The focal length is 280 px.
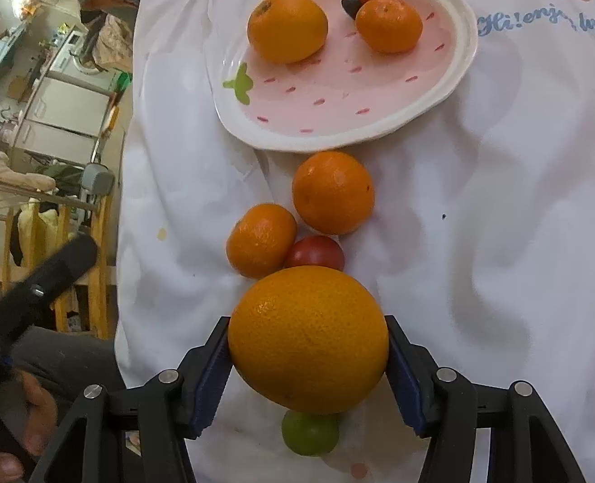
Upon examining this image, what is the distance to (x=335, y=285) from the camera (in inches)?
3.82

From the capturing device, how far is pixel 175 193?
0.698 feet

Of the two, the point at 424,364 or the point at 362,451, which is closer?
the point at 424,364

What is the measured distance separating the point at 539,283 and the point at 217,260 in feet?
0.626

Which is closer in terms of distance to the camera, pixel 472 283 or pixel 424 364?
pixel 424 364

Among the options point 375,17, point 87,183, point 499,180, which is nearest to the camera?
point 499,180

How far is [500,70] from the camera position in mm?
107

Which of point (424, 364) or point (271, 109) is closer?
point (424, 364)

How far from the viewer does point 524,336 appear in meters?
0.082

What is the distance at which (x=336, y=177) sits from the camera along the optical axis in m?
0.133

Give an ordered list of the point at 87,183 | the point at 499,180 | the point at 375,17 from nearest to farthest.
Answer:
the point at 499,180 → the point at 375,17 → the point at 87,183

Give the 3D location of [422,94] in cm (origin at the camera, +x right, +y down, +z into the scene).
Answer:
(6.2, -7.5, 11.6)

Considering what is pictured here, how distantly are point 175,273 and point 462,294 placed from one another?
197 mm

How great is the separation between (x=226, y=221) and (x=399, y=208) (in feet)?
0.379

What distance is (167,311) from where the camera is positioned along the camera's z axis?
0.665 ft

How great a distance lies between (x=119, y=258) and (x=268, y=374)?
0.760ft

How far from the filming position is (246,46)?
20.5cm

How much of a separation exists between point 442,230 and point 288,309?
84mm

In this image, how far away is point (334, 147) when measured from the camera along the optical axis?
0.137 metres

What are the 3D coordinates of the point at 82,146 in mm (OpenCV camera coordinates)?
(-1807, -811, 1717)

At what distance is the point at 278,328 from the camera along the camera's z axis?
0.088 meters

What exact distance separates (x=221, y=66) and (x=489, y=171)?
0.224 m

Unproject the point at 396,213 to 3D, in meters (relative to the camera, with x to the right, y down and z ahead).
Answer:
(0.052, -0.015, 0.139)
